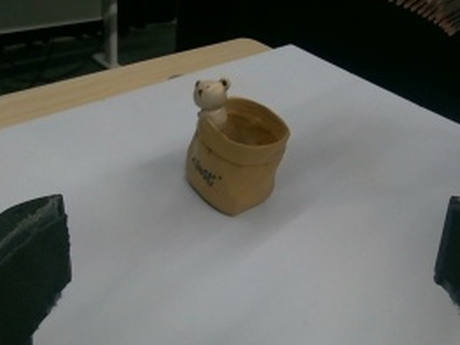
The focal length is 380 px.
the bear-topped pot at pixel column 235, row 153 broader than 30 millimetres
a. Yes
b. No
a
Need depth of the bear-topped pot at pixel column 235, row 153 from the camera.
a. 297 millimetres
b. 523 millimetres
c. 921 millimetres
a
